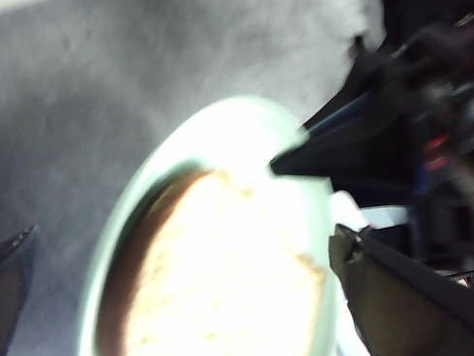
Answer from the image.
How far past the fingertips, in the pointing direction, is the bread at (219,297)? 1.9 cm
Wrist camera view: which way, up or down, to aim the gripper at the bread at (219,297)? Down
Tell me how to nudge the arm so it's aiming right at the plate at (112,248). 2.4 cm to the left, 0.8 cm down
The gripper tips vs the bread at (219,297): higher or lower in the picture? Higher
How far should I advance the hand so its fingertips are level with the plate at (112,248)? 0.8 cm
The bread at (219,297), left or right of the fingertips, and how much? 1.2 cm to the right
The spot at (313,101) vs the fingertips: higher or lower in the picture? Higher
